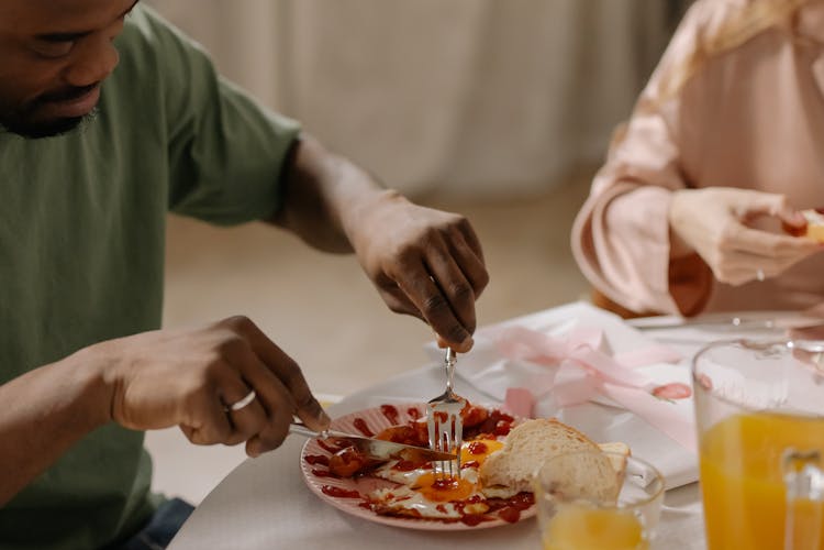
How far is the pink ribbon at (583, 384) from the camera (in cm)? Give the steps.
Edge pixels: (498, 333), (687, 399)
True size ≈ 21.0 cm
Size in the image = √((687 - 498)² + (399 - 333)²) = 200 px
Focal length ≈ 1080 px
Distance from the camera = focal length · true size / size in the image = 1080 · 21.0 / 200 = 113.4 cm
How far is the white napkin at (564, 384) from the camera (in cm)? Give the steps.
Edge pixels: (457, 358), (697, 477)
True size ≈ 28.7 cm
Size in the image = √((697 - 457)² + (477 - 358)²) = 268 px
Distance from the camera = focal length · true size / size in the image = 1080 · 28.7 / 268 = 115.7 cm
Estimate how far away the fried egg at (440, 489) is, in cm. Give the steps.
Edge pixels: (373, 476), (501, 443)
True size ≈ 11.4 cm
Size in the image = √((501 - 373)² + (476 - 443)²) = 132 px
Distance from the camera = focal length · true size / size in the image = 1080 · 11.4 / 132 = 93.3 cm
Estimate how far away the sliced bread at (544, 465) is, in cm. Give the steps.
Edge pixels: (484, 461), (623, 477)
True size ≈ 12.0 cm
Size in the image = √((623 - 484)² + (477 - 461)²) = 140 px
Distance from the camera = focal length · true size / size in the image = 1080 · 12.0 / 140 = 92.6 cm
